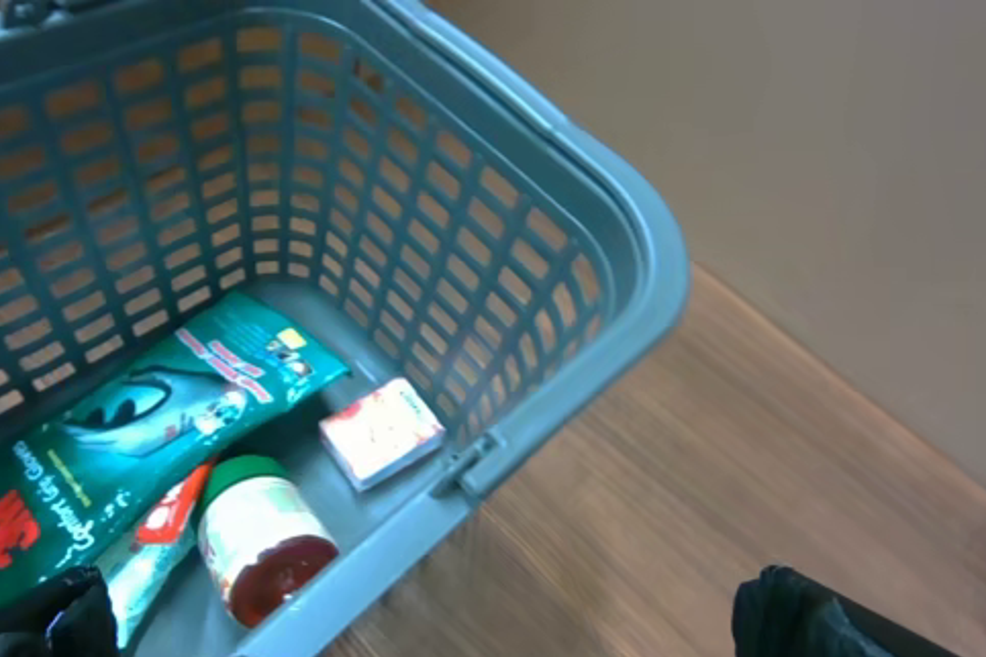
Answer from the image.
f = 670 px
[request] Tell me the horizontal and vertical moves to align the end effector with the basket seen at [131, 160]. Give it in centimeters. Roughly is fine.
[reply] 17 cm to the left and 1 cm up in the end effector's frame.
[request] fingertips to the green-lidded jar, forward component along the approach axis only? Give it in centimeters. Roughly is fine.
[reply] It's 20 cm.
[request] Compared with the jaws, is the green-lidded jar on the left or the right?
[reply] Left, I think.
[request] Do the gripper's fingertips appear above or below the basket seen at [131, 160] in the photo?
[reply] In the photo, the gripper's fingertips are below the basket seen at [131, 160].
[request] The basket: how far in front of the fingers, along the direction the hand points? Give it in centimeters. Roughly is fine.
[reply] Around 31 cm to go.
